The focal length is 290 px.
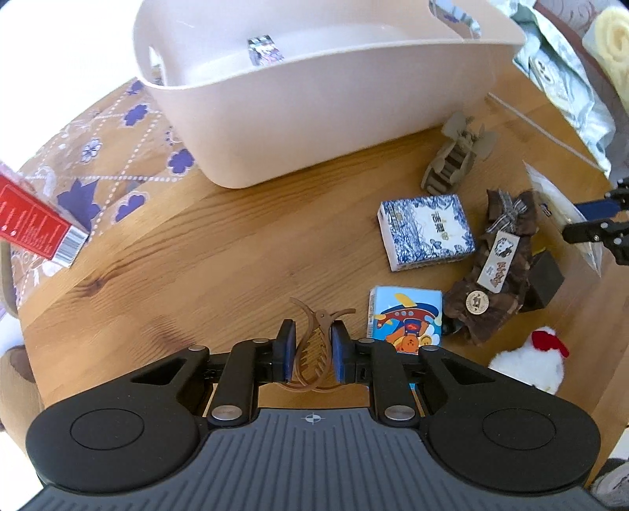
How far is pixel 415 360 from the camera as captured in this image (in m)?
0.094

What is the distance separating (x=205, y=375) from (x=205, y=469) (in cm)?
4.8

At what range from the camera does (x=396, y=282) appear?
19.7cm

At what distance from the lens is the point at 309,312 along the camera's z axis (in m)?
0.197

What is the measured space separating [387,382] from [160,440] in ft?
0.198

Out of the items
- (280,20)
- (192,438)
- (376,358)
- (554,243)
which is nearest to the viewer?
(192,438)

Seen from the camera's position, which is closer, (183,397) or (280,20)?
(183,397)

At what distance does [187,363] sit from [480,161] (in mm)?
264

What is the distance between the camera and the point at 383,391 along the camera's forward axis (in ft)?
0.232

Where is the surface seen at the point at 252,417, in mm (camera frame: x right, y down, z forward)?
(-16, 37, 61)

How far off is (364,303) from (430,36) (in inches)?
13.81

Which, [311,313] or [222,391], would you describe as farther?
[311,313]

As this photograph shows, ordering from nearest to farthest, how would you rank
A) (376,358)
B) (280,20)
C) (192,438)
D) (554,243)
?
(192,438) → (376,358) → (554,243) → (280,20)

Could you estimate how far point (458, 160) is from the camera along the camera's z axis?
20.0 cm

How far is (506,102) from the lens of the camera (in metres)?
0.240

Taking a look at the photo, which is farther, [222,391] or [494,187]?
[494,187]

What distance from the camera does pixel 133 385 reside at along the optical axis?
64 mm

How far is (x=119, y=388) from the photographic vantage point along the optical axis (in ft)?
0.202

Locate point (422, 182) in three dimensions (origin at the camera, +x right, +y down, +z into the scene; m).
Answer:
(0.085, -0.066, 0.219)

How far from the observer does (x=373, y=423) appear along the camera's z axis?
58 millimetres

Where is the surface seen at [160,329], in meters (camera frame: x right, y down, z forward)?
(-0.122, 0.051, 0.197)

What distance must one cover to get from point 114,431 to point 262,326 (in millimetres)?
155

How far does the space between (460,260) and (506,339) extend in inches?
2.73
